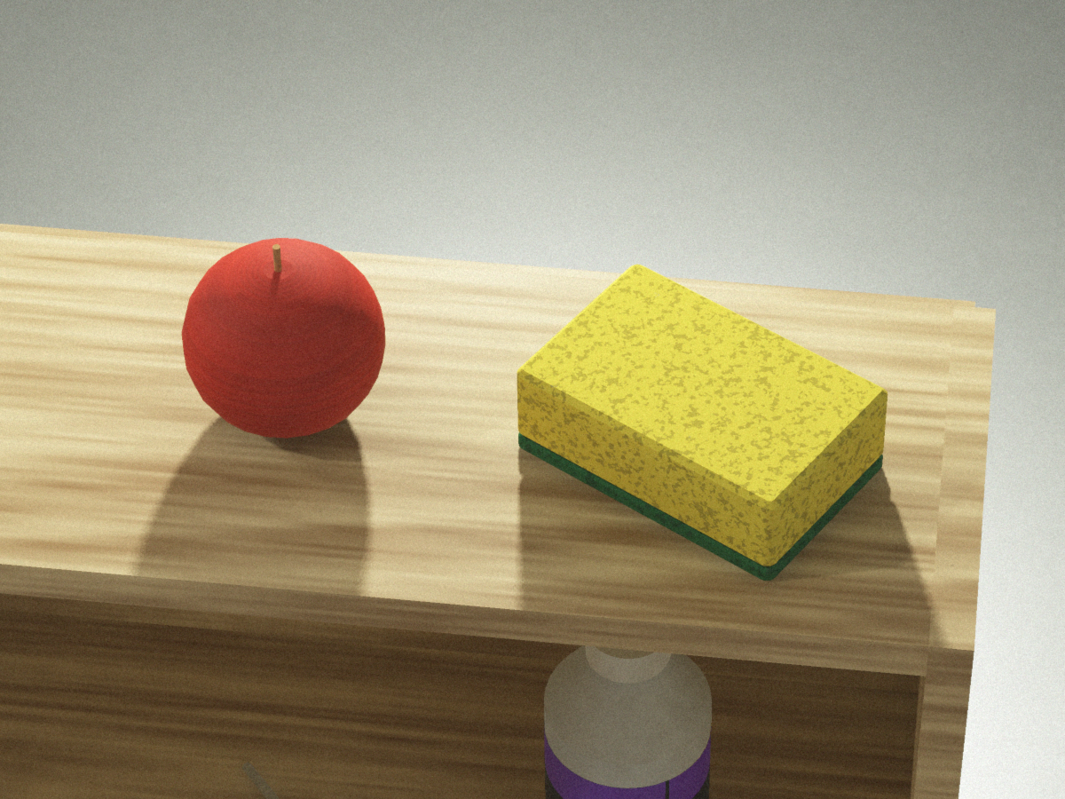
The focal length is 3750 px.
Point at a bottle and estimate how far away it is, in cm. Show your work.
Position in the image: (627, 726)
Endpoints: (544, 722), (710, 722)
Apparent span = 710 - 544 = 166 px
Physical span ~ 5.9 cm
Distance = focal length * physical span / apparent span = 3750 * 5.9 / 166 = 133.3 cm
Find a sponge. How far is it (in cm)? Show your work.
Position in the image: (701, 420)
Endpoints: (553, 337), (850, 499)
Apparent span = sqrt((850 - 553)**2 + (499 - 337)**2) = 338 px
Physical span ~ 11.2 cm
Distance = focal length * physical span / apparent span = 3750 * 11.2 / 338 = 124.3 cm
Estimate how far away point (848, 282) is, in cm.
194.1
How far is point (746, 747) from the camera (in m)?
1.44
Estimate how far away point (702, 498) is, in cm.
121.2
